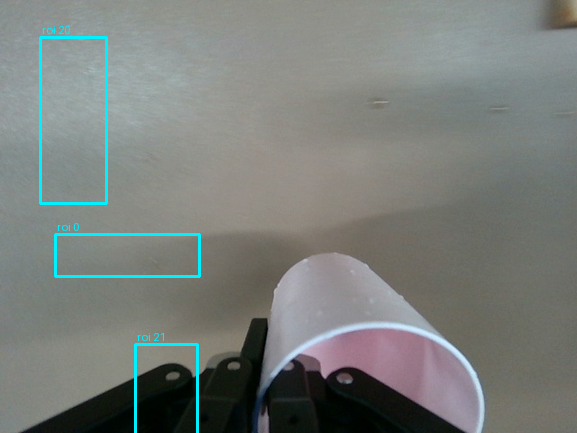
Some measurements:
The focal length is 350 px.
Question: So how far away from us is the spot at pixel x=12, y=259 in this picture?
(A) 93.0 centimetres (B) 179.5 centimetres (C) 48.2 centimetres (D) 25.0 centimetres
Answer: D

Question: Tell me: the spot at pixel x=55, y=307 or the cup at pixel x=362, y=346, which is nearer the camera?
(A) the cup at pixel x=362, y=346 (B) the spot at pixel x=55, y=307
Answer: A

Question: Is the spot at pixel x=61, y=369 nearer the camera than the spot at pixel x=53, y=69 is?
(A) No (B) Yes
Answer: A

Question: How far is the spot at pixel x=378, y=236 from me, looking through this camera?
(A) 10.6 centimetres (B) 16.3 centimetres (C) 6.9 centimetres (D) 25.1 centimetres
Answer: D

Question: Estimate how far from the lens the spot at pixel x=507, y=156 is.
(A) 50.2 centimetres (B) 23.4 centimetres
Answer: B

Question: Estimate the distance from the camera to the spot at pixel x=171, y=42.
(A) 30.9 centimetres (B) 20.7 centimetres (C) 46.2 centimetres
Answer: B

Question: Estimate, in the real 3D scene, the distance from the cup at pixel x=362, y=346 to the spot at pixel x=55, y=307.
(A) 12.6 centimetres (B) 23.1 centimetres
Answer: B

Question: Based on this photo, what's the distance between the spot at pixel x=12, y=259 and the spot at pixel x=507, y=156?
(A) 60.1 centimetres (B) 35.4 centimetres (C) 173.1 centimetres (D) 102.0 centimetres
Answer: B

